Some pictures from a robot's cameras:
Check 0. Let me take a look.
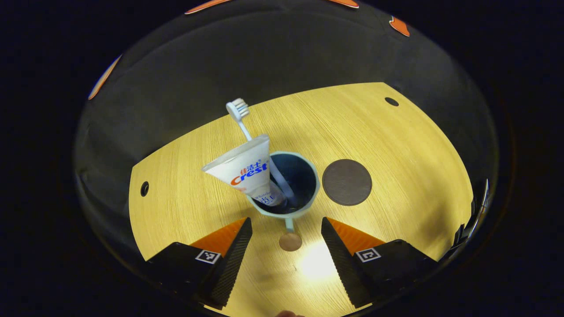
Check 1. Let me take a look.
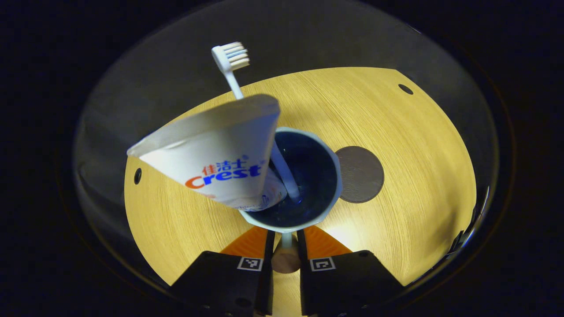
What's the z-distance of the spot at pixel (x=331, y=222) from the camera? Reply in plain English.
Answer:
The distance between the camera and the spot at pixel (x=331, y=222) comes out to 0.186m.
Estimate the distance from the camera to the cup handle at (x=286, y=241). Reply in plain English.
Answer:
The range from the camera to the cup handle at (x=286, y=241) is 0.090m.
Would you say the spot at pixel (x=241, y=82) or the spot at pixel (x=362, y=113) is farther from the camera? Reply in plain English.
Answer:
Checking the spot at pixel (x=241, y=82) against the spot at pixel (x=362, y=113), the farther from the camera turns out to be the spot at pixel (x=241, y=82).
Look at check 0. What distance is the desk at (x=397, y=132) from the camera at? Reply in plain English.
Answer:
In camera coordinates, the desk at (x=397, y=132) has a depth of 0.302m.
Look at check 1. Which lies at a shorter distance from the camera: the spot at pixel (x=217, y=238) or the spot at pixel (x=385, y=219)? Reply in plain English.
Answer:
Checking the spot at pixel (x=217, y=238) against the spot at pixel (x=385, y=219), the one with less depth is the spot at pixel (x=385, y=219).
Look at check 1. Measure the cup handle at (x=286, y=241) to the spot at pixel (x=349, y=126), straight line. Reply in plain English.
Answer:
Straight-line distance, the cup handle at (x=286, y=241) to the spot at pixel (x=349, y=126): 0.244m.
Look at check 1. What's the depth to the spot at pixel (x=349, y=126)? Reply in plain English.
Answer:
The depth at the spot at pixel (x=349, y=126) is 0.241m.
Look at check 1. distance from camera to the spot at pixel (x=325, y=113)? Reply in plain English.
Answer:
From the lens, the spot at pixel (x=325, y=113) is about 0.258m away.
